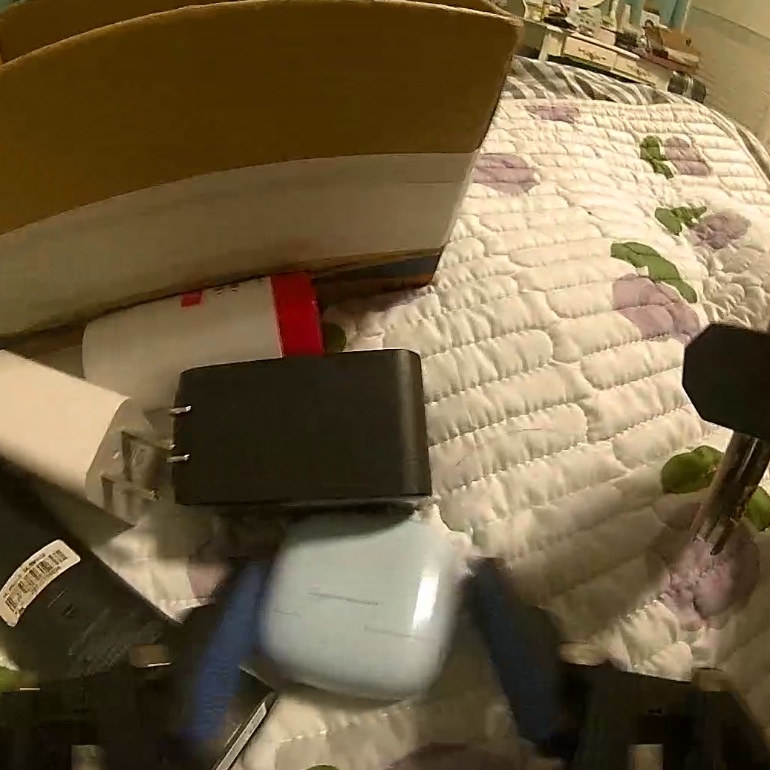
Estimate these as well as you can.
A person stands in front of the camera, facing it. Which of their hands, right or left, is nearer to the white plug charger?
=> Right.
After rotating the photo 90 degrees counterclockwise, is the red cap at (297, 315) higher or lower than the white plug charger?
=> Higher.
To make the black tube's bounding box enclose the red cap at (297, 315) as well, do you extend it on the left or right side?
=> Right.
